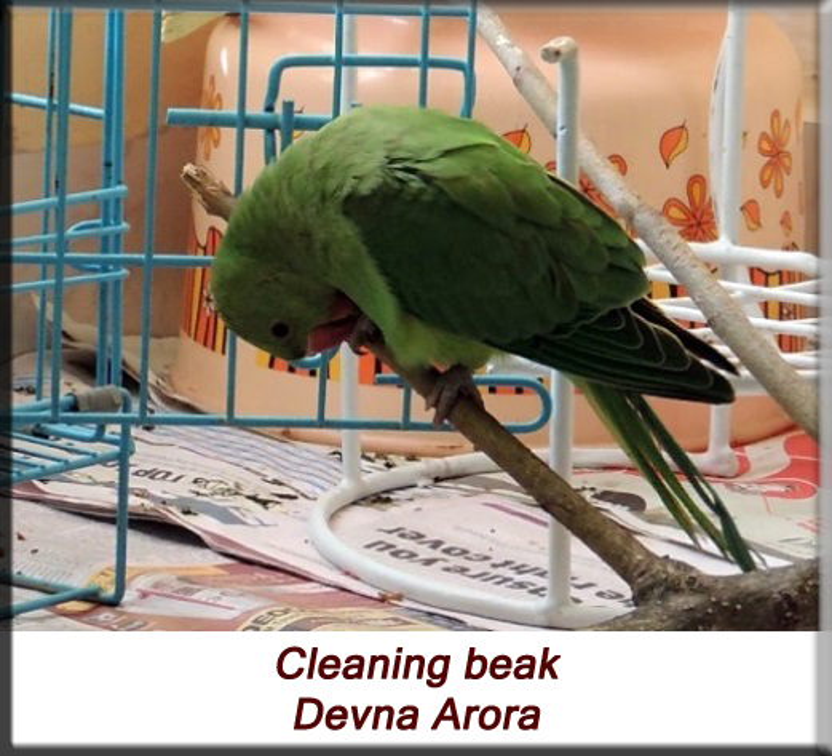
### How far off is the wooden perch branch @ (594, 529) from whoever took this picture, in inches? No need to be exact.
29 in

